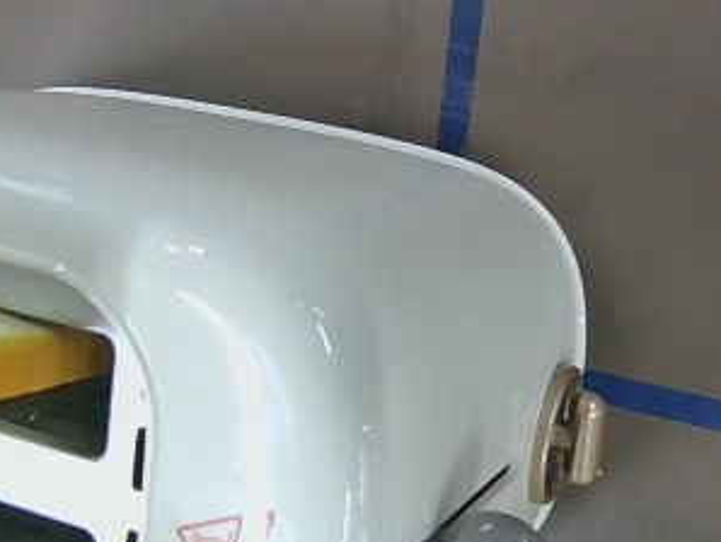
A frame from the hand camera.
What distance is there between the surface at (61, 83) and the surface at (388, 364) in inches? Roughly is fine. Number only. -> 10
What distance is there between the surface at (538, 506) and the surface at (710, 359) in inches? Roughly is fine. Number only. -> 3
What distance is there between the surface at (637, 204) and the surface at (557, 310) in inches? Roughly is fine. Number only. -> 2
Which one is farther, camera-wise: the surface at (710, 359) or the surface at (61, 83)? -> surface at (61, 83)
